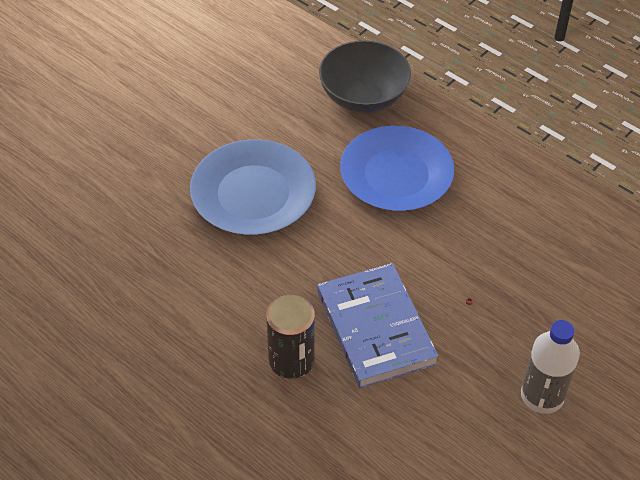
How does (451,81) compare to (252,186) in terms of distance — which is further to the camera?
(451,81)

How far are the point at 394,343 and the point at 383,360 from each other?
0.033 metres

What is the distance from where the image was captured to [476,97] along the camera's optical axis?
2987 mm

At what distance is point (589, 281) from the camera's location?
1732mm

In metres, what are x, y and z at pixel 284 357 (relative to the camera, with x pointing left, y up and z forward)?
(0.049, -0.163, 1.575)

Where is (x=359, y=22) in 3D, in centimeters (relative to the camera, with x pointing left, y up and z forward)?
(-11.0, 60.6, 316.8)

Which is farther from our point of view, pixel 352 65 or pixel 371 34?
pixel 371 34

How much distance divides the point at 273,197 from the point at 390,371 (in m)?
0.377

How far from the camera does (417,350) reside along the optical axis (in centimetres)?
162.7

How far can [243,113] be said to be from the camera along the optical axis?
76.77 inches

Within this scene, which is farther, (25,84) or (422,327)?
(25,84)

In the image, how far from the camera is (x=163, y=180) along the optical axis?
1855 mm

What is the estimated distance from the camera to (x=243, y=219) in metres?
1.798

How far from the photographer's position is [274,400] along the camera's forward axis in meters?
1.601

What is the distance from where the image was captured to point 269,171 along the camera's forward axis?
1.862 metres

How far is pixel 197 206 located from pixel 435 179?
15.25 inches

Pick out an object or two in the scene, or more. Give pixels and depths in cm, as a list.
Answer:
- can [291,336]: 153.2 cm
- bottle [550,368]: 150.1 cm

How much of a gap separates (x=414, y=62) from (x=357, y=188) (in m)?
1.318
